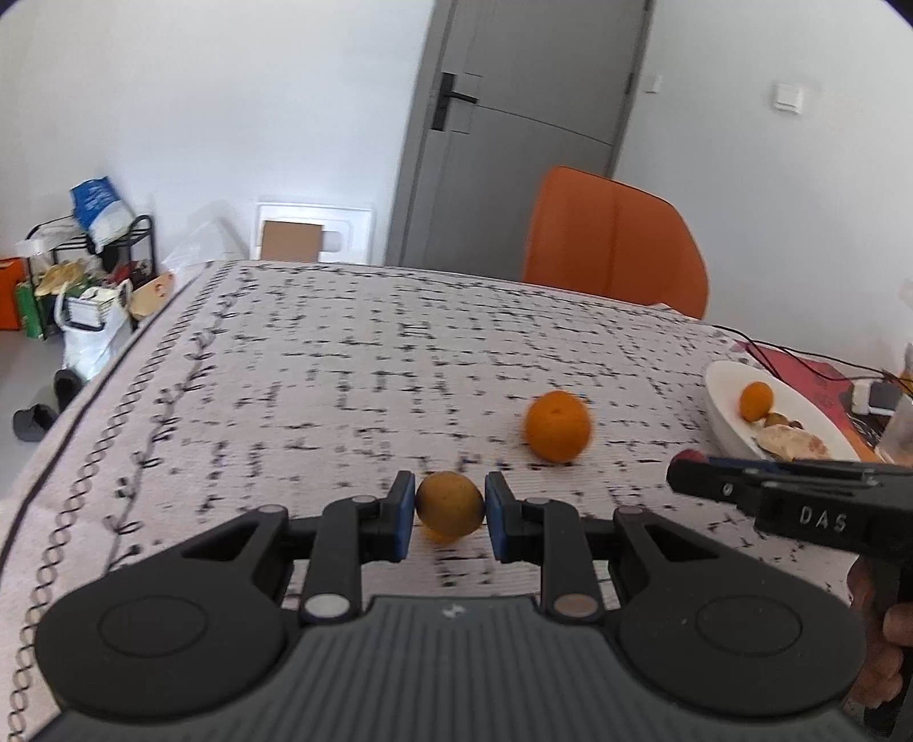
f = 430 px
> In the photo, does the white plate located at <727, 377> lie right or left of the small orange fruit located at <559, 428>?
right
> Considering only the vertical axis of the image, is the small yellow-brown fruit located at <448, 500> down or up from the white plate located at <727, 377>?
down
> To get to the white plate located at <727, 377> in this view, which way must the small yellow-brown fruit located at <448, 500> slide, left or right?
right
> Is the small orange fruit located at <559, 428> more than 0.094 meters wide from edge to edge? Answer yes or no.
No.
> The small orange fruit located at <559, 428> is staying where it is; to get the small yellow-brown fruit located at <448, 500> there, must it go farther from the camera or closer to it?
farther
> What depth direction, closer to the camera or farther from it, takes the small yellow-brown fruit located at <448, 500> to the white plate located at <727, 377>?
farther
